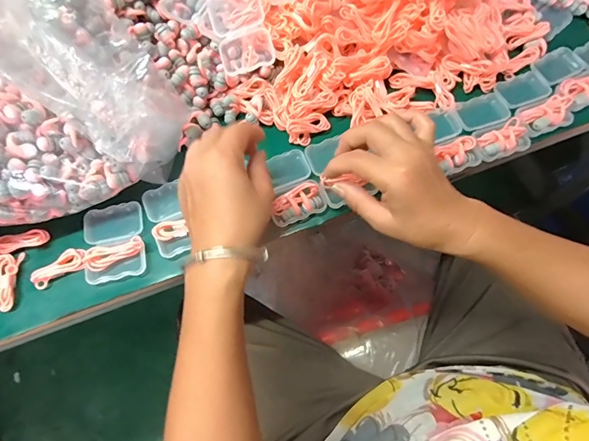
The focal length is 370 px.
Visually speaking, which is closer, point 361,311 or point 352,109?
point 352,109

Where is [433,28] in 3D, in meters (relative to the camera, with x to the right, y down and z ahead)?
(0.145, -0.200, 0.389)

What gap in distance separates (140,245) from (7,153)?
129 millimetres

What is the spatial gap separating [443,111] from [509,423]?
0.309m

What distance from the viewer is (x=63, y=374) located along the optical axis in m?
1.021

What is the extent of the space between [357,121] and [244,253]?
208 millimetres

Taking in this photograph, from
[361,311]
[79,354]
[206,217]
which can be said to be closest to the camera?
[206,217]

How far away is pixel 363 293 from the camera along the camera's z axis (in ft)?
2.961

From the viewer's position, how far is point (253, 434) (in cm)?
26.2

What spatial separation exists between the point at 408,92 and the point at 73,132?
0.338m

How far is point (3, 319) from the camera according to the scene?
1.127 ft

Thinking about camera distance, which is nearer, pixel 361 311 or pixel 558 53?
pixel 558 53

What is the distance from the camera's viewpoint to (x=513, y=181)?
1.000m

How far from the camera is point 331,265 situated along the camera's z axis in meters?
0.921

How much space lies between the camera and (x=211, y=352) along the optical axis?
255mm

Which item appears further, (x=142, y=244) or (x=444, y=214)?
(x=142, y=244)

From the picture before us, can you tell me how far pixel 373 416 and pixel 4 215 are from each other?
15.57 inches

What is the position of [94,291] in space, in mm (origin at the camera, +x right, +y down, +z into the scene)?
(-188, 67, 354)

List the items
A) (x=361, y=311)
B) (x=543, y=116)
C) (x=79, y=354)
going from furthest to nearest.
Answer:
(x=79, y=354), (x=361, y=311), (x=543, y=116)

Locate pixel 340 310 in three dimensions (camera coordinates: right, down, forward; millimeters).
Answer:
(110, 212, 879)

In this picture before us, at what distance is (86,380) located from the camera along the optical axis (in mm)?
1017

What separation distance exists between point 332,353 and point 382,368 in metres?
0.074

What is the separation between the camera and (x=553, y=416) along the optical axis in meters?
0.283
